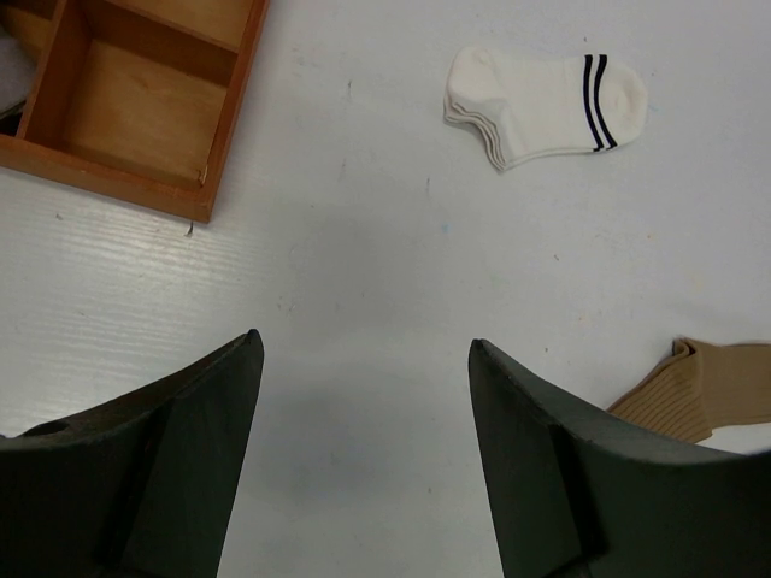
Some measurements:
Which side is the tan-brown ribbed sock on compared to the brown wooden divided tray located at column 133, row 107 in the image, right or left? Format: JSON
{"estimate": "right"}
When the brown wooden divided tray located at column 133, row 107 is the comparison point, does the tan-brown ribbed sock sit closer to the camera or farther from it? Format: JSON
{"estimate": "farther"}
